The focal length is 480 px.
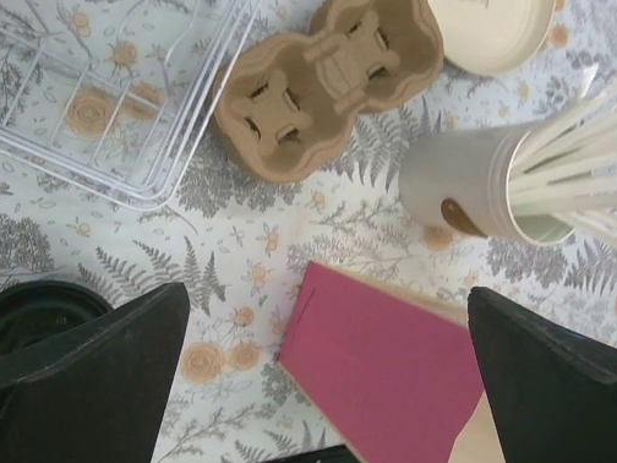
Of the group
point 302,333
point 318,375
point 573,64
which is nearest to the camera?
point 318,375

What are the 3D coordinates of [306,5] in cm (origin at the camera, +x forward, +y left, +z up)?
(45.3, 0.1, 21.2)

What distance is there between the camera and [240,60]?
36.1cm

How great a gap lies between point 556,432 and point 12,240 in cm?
40.9

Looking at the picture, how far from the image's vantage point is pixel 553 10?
53.1cm

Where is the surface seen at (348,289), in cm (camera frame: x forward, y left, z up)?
(38.5, -3.2, -4.7)

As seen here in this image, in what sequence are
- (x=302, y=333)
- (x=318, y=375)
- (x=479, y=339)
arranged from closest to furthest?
(x=479, y=339) → (x=318, y=375) → (x=302, y=333)

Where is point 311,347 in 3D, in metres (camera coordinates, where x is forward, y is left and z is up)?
(0.420, -0.003, -0.101)

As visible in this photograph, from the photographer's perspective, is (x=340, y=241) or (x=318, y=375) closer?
(x=318, y=375)

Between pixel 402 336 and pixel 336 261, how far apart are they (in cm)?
19.6

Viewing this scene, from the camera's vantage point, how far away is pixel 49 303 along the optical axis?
305mm

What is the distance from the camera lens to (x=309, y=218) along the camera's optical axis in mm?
478

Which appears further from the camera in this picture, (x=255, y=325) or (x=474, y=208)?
(x=255, y=325)

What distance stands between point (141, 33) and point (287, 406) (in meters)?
0.372

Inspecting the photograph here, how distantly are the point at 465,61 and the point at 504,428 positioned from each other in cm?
47.2

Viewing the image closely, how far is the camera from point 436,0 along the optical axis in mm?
497

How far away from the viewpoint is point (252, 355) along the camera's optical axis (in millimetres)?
472

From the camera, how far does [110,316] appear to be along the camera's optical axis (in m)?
0.114

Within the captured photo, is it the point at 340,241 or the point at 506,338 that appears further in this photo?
the point at 340,241

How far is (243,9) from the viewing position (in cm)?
42.6

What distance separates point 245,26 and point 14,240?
10.39 inches

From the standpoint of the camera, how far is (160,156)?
1.375 feet

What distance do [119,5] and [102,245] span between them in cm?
19.6
